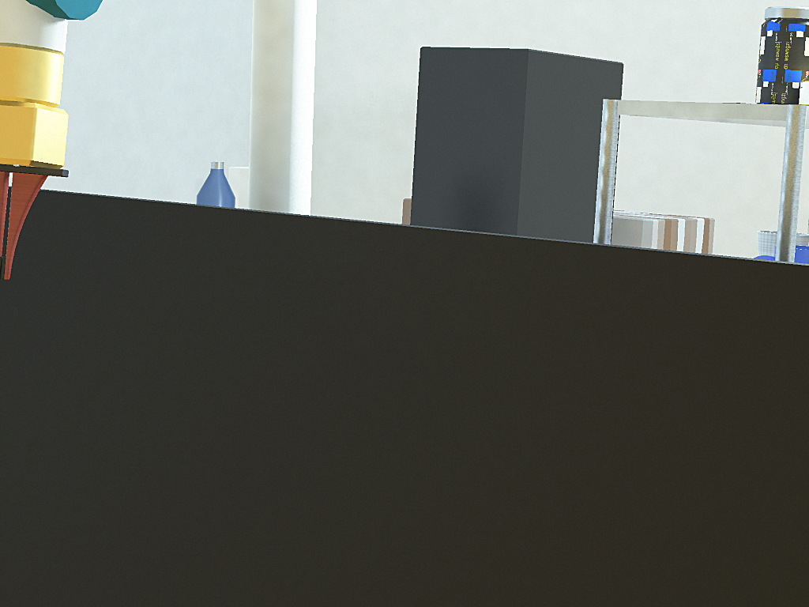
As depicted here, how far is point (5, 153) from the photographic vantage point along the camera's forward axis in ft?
4.278

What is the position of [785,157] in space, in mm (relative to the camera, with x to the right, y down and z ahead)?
(403, -154, 1706)

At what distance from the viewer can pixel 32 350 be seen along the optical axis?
1.739 m

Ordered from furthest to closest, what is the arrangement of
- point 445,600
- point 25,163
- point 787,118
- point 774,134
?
point 774,134 > point 787,118 > point 445,600 > point 25,163

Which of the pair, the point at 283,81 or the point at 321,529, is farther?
the point at 283,81

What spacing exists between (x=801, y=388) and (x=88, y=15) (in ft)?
2.126

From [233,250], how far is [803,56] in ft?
2.402

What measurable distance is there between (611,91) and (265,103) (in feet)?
8.214

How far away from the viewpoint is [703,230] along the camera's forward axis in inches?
180.10

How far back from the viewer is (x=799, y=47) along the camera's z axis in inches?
73.28

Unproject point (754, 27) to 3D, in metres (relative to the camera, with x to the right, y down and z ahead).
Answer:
(1.143, -0.903, 5.272)

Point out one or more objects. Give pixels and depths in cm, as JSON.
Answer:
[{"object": "jar", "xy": [783, 55], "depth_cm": 186.5}]

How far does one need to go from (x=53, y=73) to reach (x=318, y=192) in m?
4.735

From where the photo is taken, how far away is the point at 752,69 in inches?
208.04

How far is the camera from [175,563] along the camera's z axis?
1.633 meters

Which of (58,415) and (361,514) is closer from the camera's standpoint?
(361,514)

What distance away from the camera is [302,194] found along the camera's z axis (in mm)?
1758

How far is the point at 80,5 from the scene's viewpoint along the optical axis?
4.326 ft
